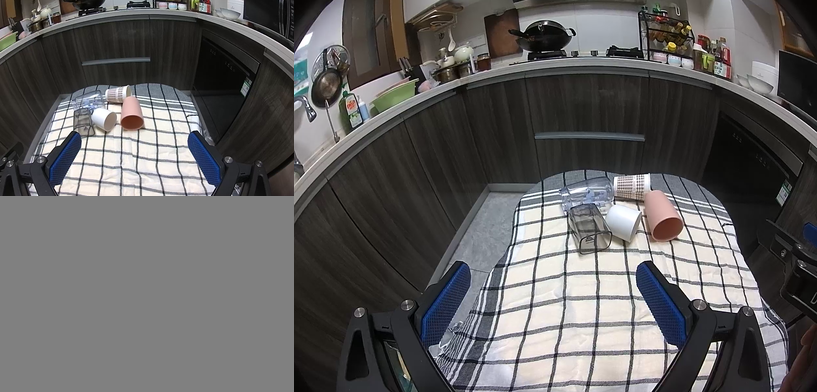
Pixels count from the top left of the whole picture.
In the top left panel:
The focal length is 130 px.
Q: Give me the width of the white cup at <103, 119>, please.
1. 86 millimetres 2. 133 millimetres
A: 1
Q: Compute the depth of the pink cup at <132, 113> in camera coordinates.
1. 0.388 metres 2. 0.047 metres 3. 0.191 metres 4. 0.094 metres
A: 1
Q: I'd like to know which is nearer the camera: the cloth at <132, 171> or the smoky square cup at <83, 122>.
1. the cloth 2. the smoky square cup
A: 1
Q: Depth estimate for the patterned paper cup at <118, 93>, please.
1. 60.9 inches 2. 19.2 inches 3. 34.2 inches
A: 2
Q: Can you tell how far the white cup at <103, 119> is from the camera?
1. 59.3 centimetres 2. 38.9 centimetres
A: 2
